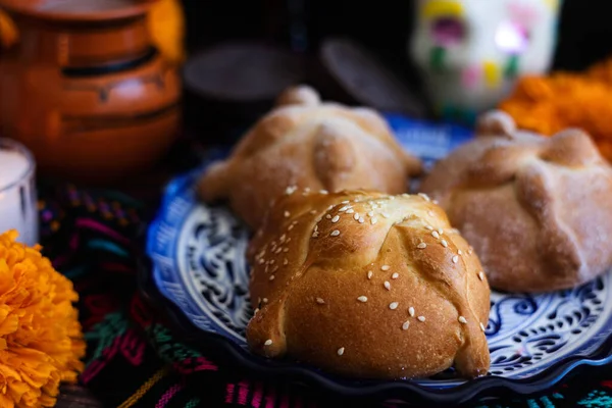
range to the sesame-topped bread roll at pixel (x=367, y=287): 49.7 centimetres
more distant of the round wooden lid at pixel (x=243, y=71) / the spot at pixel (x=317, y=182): the round wooden lid at pixel (x=243, y=71)
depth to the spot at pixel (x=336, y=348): 49.2 centimetres
